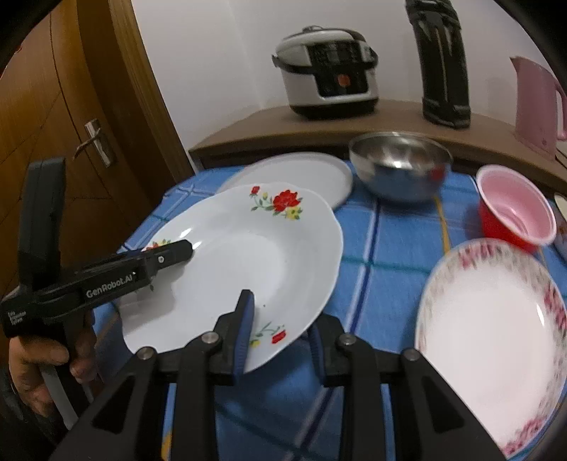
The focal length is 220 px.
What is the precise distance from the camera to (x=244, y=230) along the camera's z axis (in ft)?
0.652

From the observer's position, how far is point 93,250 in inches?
18.13

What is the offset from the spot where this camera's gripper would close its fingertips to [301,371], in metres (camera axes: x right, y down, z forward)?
(0.016, 0.052, 0.000)

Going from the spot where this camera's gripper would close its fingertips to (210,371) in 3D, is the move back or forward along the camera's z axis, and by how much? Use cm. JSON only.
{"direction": "back", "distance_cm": 6.7}

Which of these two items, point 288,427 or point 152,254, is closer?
point 288,427

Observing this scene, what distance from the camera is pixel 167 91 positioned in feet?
1.256

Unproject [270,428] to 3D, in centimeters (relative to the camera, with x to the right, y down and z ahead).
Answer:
(-0.4, 12.1, 10.3)

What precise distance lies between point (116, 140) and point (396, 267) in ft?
2.382

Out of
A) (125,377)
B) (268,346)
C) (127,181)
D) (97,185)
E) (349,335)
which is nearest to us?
(125,377)

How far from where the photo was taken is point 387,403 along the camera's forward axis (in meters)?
0.084

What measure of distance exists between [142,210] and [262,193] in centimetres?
58.5

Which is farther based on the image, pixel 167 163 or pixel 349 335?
pixel 167 163

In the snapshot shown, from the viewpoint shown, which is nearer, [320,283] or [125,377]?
[125,377]

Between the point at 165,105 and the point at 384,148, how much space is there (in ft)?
1.567

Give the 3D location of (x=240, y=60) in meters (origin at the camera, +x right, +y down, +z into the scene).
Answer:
(-0.128, -0.646, 0.560)

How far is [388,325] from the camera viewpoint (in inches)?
5.36

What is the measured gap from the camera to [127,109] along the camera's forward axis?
14.13 inches

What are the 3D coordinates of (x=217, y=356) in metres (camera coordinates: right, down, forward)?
(-0.022, 0.041, 0.070)

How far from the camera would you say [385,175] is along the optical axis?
0.190 m

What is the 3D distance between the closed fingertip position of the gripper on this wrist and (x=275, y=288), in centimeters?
2.4

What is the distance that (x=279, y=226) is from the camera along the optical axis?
0.597ft

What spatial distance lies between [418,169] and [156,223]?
1.243 ft

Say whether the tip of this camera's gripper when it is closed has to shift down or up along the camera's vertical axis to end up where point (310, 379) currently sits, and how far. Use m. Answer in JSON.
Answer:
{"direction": "down", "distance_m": 0.055}

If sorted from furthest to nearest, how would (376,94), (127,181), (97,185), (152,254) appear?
1. (127,181)
2. (97,185)
3. (376,94)
4. (152,254)

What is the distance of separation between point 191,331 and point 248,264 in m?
0.070

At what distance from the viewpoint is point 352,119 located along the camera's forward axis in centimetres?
36.5

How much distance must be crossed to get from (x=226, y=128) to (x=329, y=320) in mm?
643
